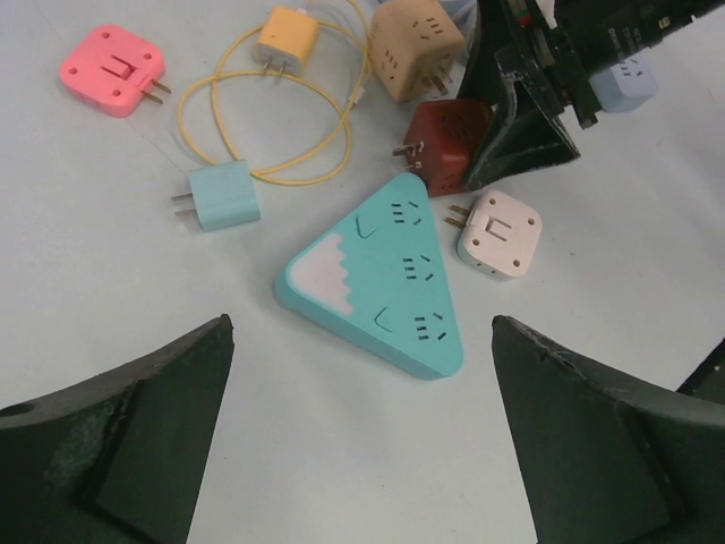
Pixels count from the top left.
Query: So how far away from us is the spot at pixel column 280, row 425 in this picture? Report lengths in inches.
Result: 12 inches
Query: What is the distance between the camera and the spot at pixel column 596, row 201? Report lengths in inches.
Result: 15 inches
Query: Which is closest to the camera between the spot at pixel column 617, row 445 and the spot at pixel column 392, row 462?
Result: the spot at pixel column 617, row 445
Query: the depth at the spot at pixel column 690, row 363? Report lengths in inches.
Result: 14 inches
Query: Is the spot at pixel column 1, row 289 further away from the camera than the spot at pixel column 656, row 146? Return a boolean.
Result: false
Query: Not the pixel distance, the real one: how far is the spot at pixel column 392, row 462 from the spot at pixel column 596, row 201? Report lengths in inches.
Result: 11 inches
